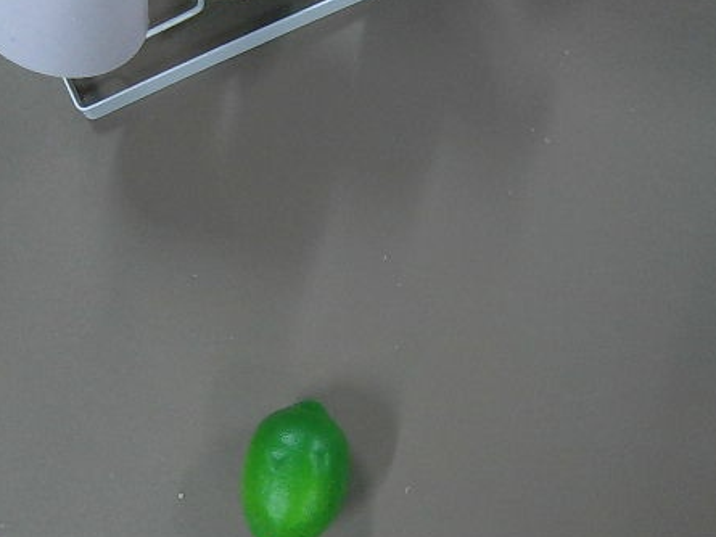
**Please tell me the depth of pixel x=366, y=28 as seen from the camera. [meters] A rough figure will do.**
0.40 m.

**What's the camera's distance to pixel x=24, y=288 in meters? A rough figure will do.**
0.38 m.

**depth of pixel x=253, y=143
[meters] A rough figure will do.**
0.39 m.

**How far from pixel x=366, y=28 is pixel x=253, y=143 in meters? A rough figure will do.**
0.09 m.

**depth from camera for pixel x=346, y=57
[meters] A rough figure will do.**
0.40 m.

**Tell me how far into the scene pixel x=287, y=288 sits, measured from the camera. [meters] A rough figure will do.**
0.38 m.

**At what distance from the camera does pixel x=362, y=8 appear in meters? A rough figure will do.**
0.40 m.

